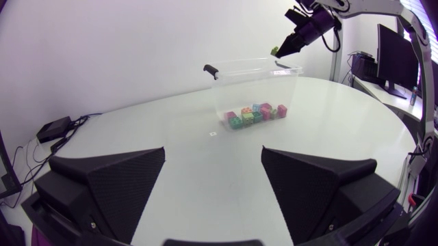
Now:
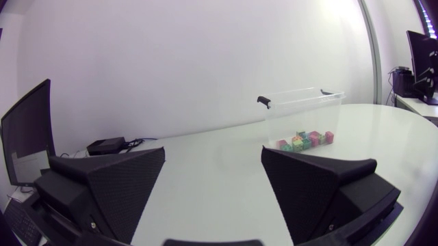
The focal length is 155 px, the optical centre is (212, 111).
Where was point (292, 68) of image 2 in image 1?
[244, 36]
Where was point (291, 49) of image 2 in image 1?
[246, 17]
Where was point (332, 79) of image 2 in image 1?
hidden
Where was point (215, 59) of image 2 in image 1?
[160, 23]
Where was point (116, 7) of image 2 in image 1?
out of view
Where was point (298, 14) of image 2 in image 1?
out of view
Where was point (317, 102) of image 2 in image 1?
[271, 75]
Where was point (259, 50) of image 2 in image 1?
[210, 15]
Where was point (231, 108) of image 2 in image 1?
[176, 75]
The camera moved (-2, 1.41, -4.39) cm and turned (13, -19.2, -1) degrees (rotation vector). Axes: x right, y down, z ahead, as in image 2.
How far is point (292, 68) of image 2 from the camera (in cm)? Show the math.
Same point in image 1: (244, 36)
Lens distortion: too large to triangulate
Depth by eye ≈ 76.4 cm
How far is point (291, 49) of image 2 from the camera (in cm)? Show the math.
Same point in image 1: (246, 17)
Lens distortion: too large to triangulate
Depth by eye ≈ 73.9 cm
